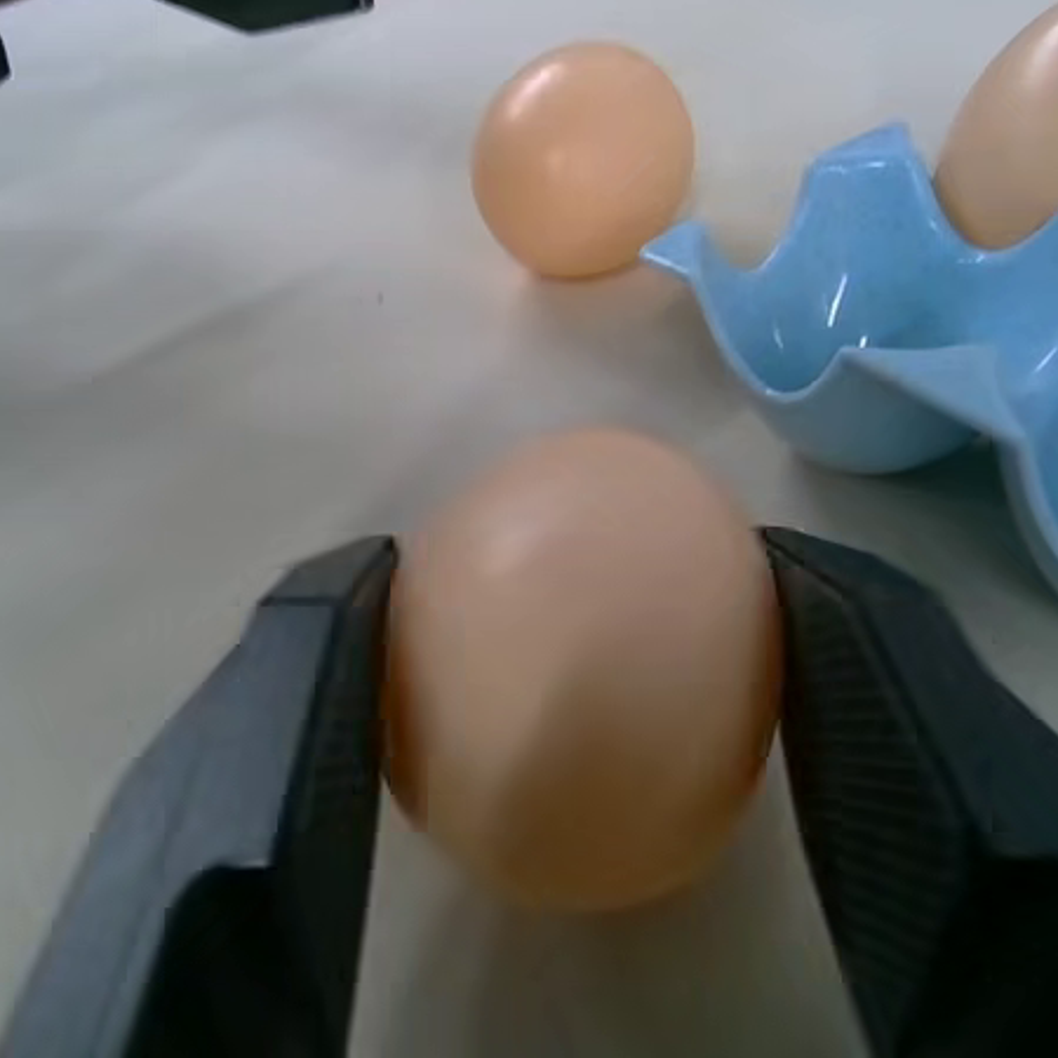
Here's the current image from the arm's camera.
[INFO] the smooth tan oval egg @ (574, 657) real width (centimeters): 3.7
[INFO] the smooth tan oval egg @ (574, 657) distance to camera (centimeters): 8.0
